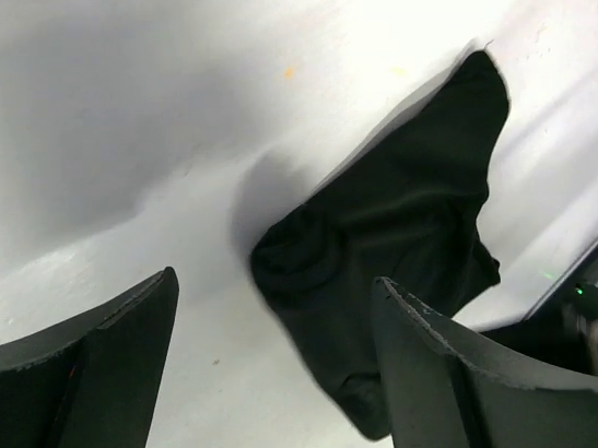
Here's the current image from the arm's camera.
Along the optical axis, the black t-shirt at 402,220 is offset behind pixel 130,342 by 16 cm.
Pixel 168,195 has a depth from the camera of 18 cm.
From the black t-shirt at 402,220 to pixel 179,275 it is 14 cm.
Subtracting the depth of pixel 97,68 from that of pixel 294,61 gives 5 cm.
